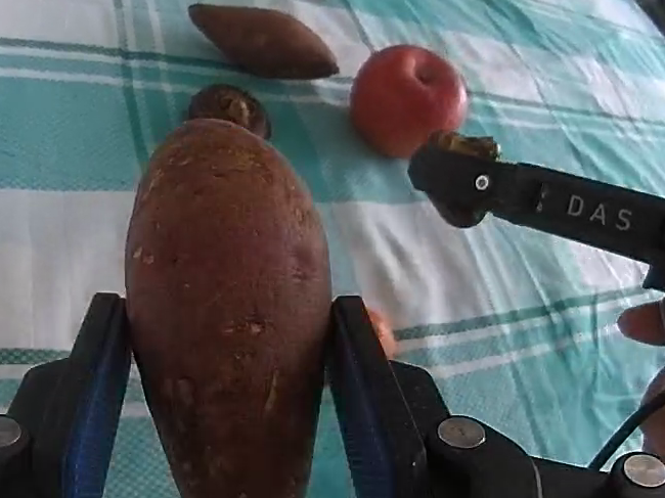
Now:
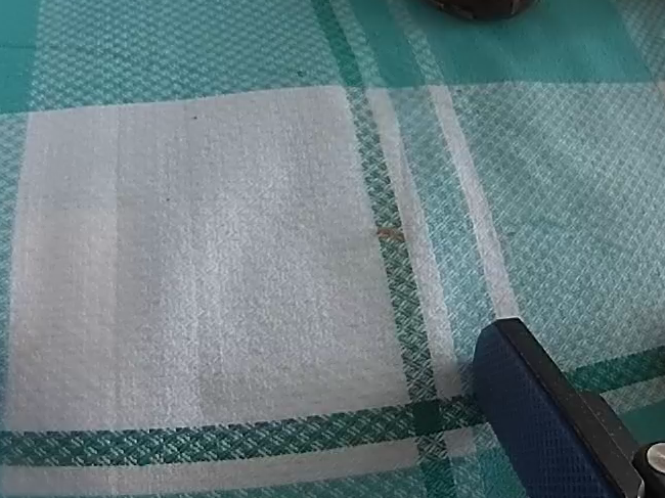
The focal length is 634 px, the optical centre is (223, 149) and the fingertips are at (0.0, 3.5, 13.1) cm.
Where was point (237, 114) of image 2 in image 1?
[90, 202]
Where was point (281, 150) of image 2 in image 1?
[112, 225]
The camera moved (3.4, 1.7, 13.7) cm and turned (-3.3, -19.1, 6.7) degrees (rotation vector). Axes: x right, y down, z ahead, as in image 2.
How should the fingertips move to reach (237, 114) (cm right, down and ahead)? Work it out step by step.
In image 1: (90, 202)
Lens distortion: small
Corrected for the turn = (90, 202) rotated by (3.3, 19.1, -6.7) degrees = (308, 167)
Shift in x = 308 - 237 = 71 px
Pixels from centre = 308 - 223 = 85 px
Depth = (focal length × move right - pixels from centre × move ahead) / shift = (634 × 3.4 - 85 × 13.7) / 71 = (2155.6 - 1164.5) / 71 = 991.1 / 71 = 14.0 cm
Right of the camera = (x - centre x) × depth / focal length = (237 - 223) × 14.0 / 634 = 0.3 cm
Down from the camera = (y - centre y) × depth / focal length = (114 - 149) × 14.0 / 634 = -0.8 cm
From the fingertips = (right, down, depth) - fingertips = (0.3, -0.8, 14.0) - (0.0, 3.5, 13.1) = (0.3, -4.3, 0.9) cm
Between the fingers? no
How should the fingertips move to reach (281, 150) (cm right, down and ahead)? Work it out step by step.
In image 1: (112, 225)
Lens distortion: small
Corrected for the turn = (112, 225) rotated by (3.3, 19.1, -6.7) degrees = (332, 188)
Shift in x = 332 - 281 = 51 px
Pixels from centre = 332 - 223 = 109 px
Depth = (focal length × move right - pixels from centre × move ahead) / shift = (634 × 3.4 - 109 × 13.7) / 51 = (2155.6 - 1493.3) / 51 = 662.3 / 51 = 13.0 cm
Right of the camera = (x - centre x) × depth / focal length = (281 - 223) × 13.0 / 634 = 1.2 cm
Down from the camera = (y - centre y) × depth / focal length = (150 - 149) × 13.0 / 634 = 0.0 cm
From the fingertips = (right, down, depth) - fingertips = (1.2, 0.0, 13.0) - (0.0, 3.5, 13.1) = (1.2, -3.5, -0.1) cm
Between the fingers? no
